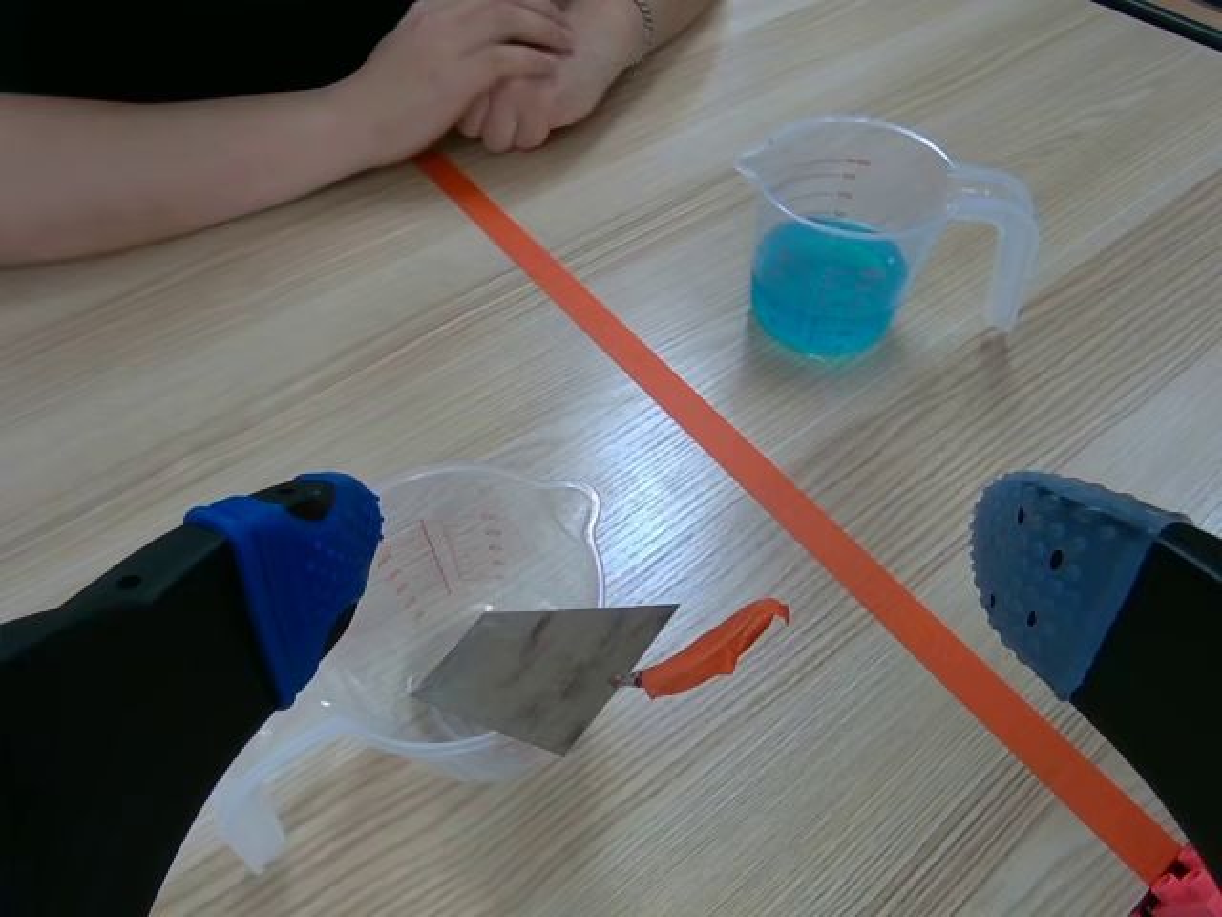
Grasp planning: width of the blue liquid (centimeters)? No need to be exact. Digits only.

7

